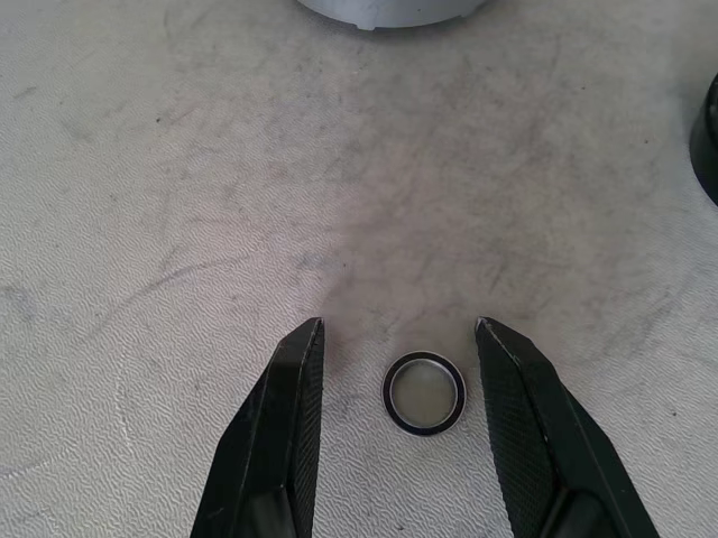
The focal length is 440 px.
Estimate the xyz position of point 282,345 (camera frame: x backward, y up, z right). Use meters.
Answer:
(-0.086, -0.015, -0.014)

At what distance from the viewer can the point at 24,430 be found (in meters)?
0.105

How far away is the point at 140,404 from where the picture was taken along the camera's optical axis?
107 millimetres

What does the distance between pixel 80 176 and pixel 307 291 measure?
0.079 meters

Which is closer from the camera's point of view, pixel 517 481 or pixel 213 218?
pixel 517 481

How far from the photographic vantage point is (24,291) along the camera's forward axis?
0.118 metres

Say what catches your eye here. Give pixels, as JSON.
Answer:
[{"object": "small metal ring", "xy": [425, 392]}]

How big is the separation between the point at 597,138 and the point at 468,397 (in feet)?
0.286

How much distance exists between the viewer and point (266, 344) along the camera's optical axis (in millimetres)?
111

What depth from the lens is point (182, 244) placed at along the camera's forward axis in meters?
0.123

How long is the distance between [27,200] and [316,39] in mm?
103

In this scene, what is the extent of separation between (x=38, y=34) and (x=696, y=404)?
22.9 centimetres

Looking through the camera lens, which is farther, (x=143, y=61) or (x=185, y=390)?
(x=143, y=61)

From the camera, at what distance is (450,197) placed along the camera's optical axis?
0.125 m

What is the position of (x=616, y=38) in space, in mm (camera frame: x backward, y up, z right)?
(-147, 76, 87)

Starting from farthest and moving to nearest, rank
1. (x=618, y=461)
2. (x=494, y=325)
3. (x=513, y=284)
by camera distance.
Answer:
1. (x=513, y=284)
2. (x=494, y=325)
3. (x=618, y=461)

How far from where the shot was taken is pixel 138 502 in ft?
0.322

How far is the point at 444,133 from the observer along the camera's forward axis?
0.134 m
